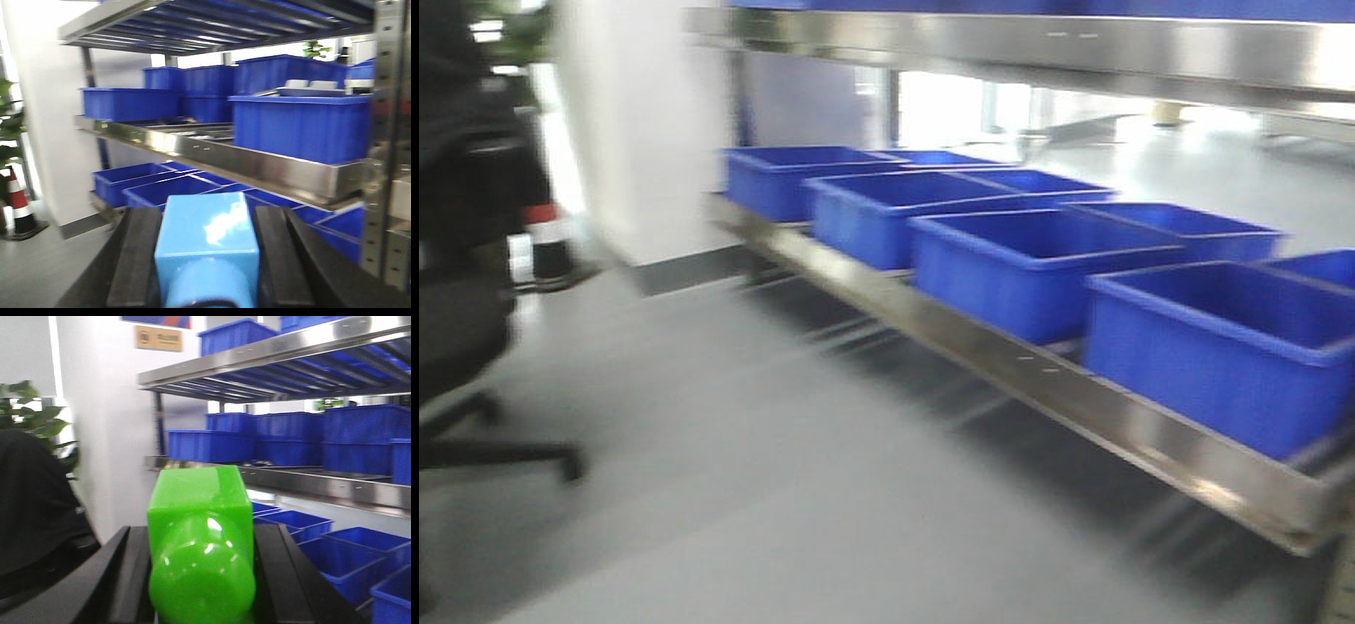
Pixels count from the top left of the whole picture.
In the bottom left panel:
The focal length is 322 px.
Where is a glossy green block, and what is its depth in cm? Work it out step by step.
Position in the image: (199, 509)
Opposite edges: (150, 546), (254, 544)
Size in pixels = √((254 - 150)² + (546 - 544)²) = 104 px
Actual size ≈ 3.0 cm
Distance from the camera = focal length · actual size / size in pixels = 322 · 3.0 / 104 = 9.3 cm
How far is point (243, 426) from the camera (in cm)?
212.5
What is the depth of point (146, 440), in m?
2.243
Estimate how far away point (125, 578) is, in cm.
9.0
